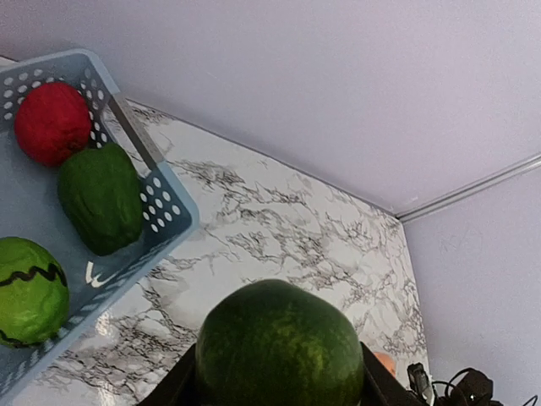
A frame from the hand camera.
How much farther from the camera is the surface at [470, 183] than the surface at [357, 70]? Reply in plain English.
Answer:
Along the depth axis, the surface at [470, 183] lies beyond the surface at [357, 70] by 40.1 centimetres.
How far would I have to move to get from the surface at [489, 194] to the surface at [352, 345] in a straight line? Reply in plain English.
Answer:
The distance of the surface at [489, 194] from the surface at [352, 345] is about 93.0 centimetres.
Tell me if the surface at [337, 361] is beyond 9.9 centimetres from the camera.
Answer:
No.
Compute the depth of the surface at [399, 341] in camera coordinates. Reply in plain English.
Answer:
From where the picture was taken, the surface at [399, 341] is about 60.1 centimetres away.
For this image, determine the depth of the surface at [30, 233]. Reply in plain English.
Answer:
Looking through the camera, the surface at [30, 233] is about 18.8 centimetres away.
Less than 20 centimetres from the camera: is that where the surface at [352, 345] is?
Answer:
Yes.
